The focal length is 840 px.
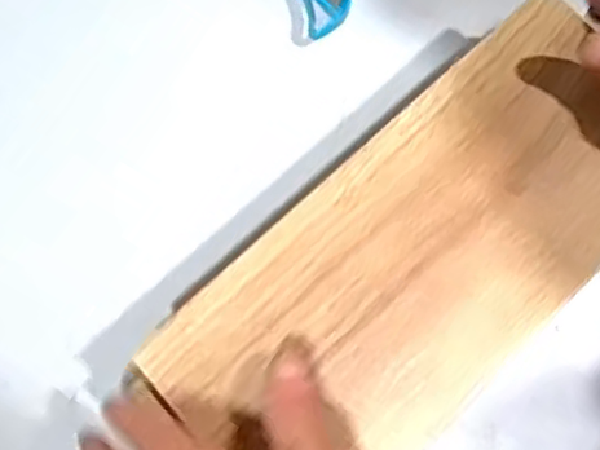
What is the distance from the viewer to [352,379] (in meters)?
0.44

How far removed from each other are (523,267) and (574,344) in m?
0.10

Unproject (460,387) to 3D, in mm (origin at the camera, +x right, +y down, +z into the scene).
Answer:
(84, 84, 438)

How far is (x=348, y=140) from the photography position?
1.815 feet

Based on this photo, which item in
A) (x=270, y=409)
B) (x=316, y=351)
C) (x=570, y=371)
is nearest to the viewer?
(x=270, y=409)

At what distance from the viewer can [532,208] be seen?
0.43 m

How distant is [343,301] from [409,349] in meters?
0.04

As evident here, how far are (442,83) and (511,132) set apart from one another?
47mm

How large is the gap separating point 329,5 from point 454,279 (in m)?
0.21

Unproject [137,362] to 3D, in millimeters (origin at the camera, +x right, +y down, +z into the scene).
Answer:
(-83, 70, 465)

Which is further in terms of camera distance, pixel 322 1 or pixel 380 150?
pixel 322 1

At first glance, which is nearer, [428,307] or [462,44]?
[428,307]

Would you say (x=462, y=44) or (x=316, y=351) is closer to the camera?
(x=316, y=351)

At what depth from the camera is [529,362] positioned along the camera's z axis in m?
0.51

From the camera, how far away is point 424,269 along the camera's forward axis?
1.453 feet

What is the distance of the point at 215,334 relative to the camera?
0.46 m

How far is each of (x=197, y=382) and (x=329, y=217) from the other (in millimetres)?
109

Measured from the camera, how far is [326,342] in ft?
1.47

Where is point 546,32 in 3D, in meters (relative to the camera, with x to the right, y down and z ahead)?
(0.137, -0.107, 0.446)

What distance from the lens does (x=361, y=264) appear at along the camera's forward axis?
448mm

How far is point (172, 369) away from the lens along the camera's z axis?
0.46m

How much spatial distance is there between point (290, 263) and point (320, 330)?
38mm

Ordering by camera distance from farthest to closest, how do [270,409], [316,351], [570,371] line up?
1. [570,371]
2. [316,351]
3. [270,409]
